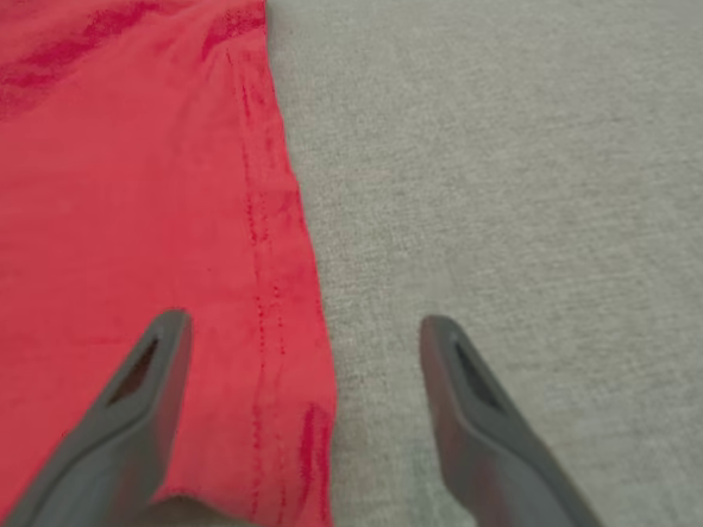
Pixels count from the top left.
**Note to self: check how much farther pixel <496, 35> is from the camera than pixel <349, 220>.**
Roughly 3.3 inches

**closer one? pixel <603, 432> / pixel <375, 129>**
Pixel <603, 432>

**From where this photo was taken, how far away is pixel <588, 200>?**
Roughly 6.8 inches

